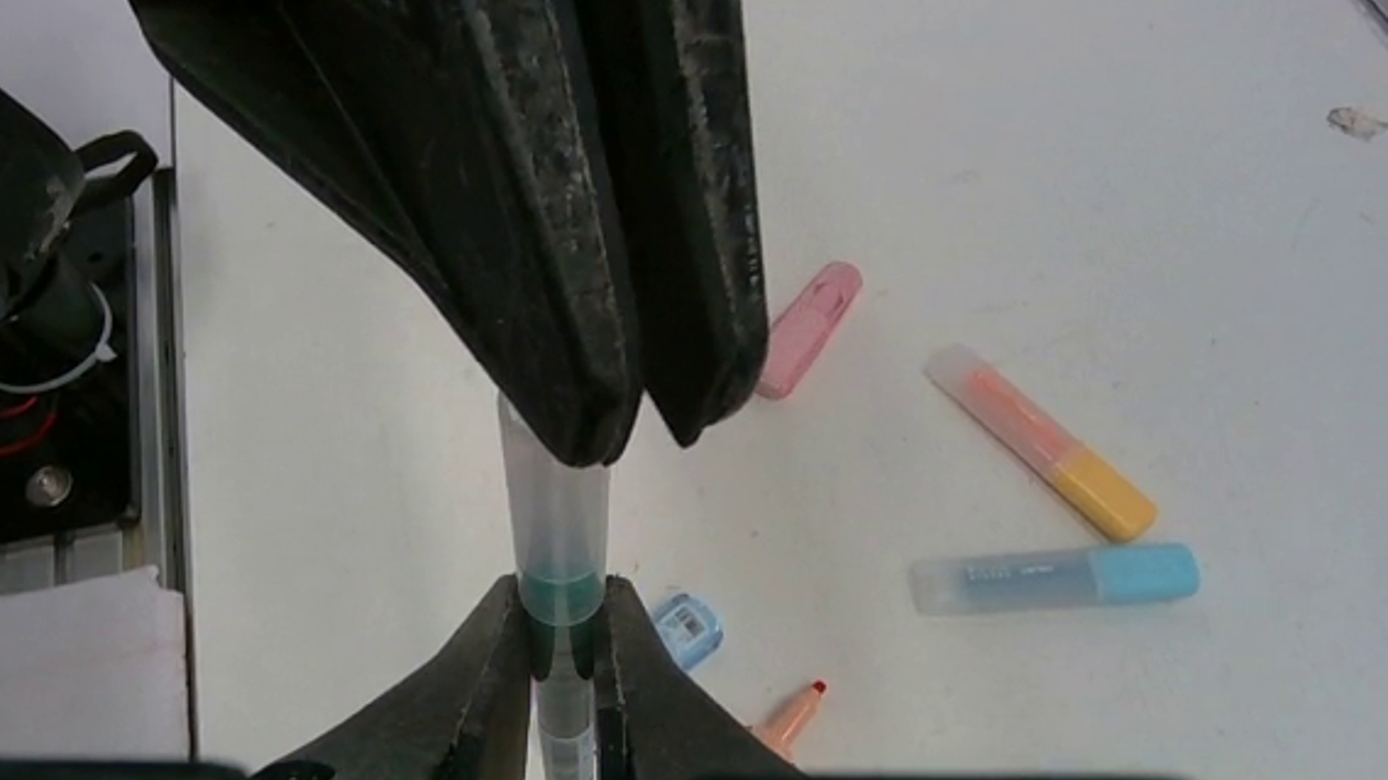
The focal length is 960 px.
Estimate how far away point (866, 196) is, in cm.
50.7
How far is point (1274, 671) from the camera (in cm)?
40.1
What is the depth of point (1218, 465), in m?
0.44
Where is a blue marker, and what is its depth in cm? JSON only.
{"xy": [1130, 575], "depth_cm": 40.2}
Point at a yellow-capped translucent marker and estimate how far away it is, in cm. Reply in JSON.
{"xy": [1081, 478], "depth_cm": 42.1}
